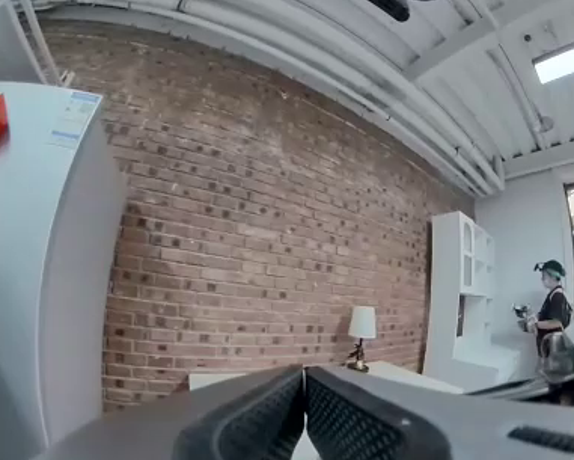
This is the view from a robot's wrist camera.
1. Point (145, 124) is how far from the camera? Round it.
~39 inches
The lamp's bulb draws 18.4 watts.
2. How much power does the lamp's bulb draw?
The lamp's bulb draws 18.4 watts.
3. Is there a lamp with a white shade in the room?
Yes, there is a lamp with a white shade.
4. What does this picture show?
It shows a room seen from a gripper-mounted camera, with a brick wall, a lamp, white shelving and a person standing at the right.
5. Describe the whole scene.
This is a wide-angle view of an indoor room with a tall wall and exposed white pipes along a white ceiling. A lamp stands near the wall, with white shelving to the right and a large pale cabinet-like object on the left. A person wearing dark clothing and a cap stands at the far right, and dark gripper fingers show at the bottom.
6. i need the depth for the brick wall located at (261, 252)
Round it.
~45 inches
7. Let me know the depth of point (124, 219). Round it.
~35 inches
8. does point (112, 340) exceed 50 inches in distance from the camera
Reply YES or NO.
NO
